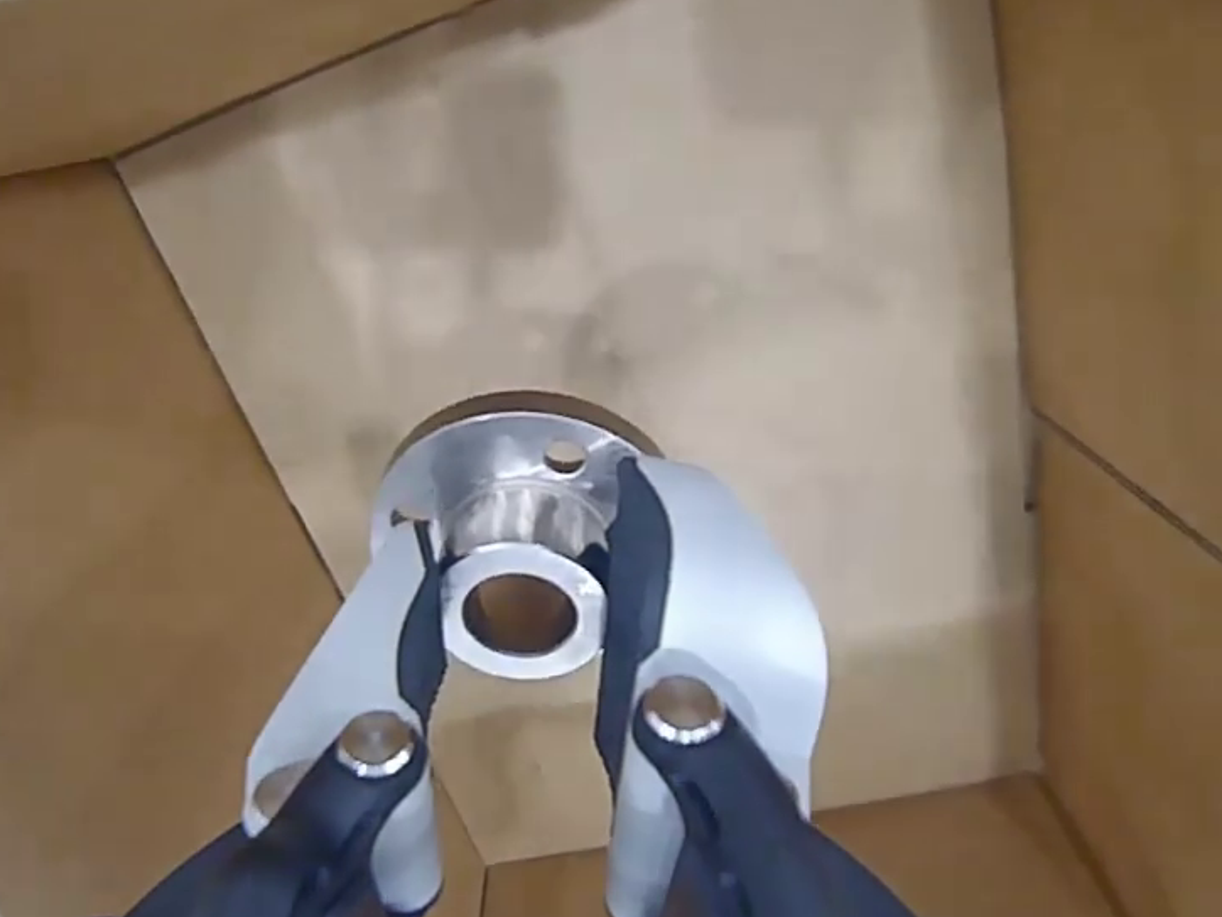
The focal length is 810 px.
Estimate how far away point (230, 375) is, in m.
0.236
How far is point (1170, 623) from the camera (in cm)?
17.6
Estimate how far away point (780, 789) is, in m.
0.079
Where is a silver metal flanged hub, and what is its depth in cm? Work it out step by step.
Position in the image: (512, 483)
Edges: (464, 661), (537, 394)
Apparent size = √((537 − 464)² + (661 − 394)²) = 277 px
Physical size ≈ 4.4 cm
Distance from the camera = focal length × physical size / apparent size = 810 × 4.4 / 277 = 12.9 cm
